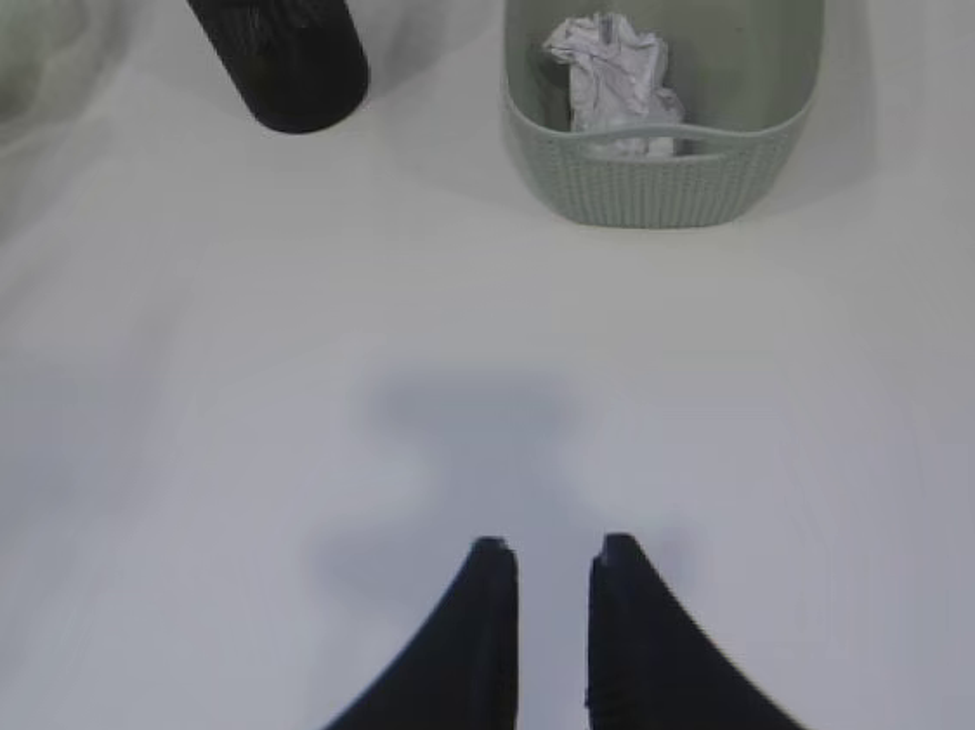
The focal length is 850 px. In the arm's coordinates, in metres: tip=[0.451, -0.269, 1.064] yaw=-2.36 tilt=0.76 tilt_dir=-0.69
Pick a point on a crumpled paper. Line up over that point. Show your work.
Crumpled paper: at (608, 68)
Where the gripper would land: (600, 641)
Gap right in the picture ≈ 0.014 m
Gap up in the picture ≈ 0.291 m
Picture right, in the arm's axes = (cos(yaw), sin(yaw)) = (cos(-2.36), sin(-2.36)) = (-0.710, -0.704)
Picture up, in the arm's axes = (-sin(yaw), cos(yaw)) = (0.704, -0.710)
Move = gap right × picture right + gap up × picture up = 0.014 × (-0.710, -0.704) + 0.291 × (0.704, -0.710) = (0.195, -0.216) m
New position = tip + move = (0.451, -0.269) + (0.195, -0.216) = (0.646, -0.485) m
Length of the move = √(0.195² + (-0.216)²) = 0.291 m
Lined up before moving (within 0.02 m)? 0.291 ≥ 0.02, so no
